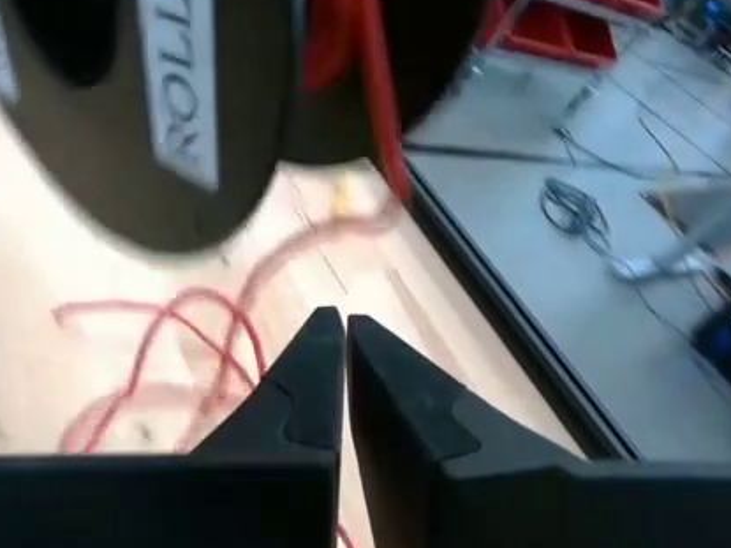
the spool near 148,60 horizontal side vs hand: left
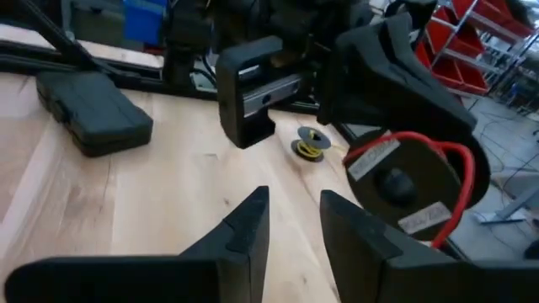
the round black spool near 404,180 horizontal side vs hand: right
